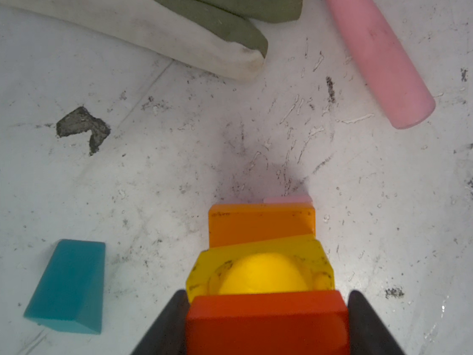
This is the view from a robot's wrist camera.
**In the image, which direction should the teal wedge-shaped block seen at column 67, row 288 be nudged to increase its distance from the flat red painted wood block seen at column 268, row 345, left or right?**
left

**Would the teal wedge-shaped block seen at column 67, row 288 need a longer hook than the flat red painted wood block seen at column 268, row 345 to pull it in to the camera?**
yes

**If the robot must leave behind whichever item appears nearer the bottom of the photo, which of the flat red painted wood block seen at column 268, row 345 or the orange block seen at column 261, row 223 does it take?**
the orange block

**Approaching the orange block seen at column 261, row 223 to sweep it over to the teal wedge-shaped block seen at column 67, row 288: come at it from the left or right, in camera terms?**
right

